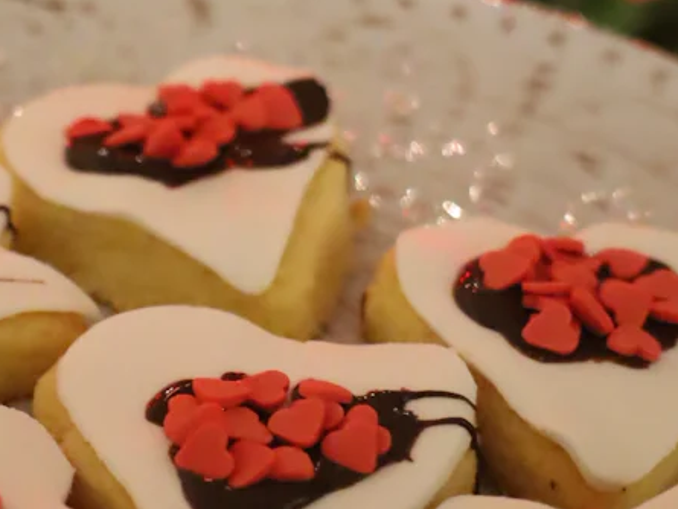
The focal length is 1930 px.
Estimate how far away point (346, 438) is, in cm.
27.4
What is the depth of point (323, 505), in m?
0.269
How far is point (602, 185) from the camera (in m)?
0.351
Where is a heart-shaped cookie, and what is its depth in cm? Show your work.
Pixel: (247, 482)
Edge pixels: (35, 412), (466, 489)
Apparent size = √((466 - 35)² + (489 - 412)²) = 438 px
True size ≈ 6.2 cm
Depth = focal length · true size / apparent size = 1930 · 6.2 / 438 = 27.3 cm
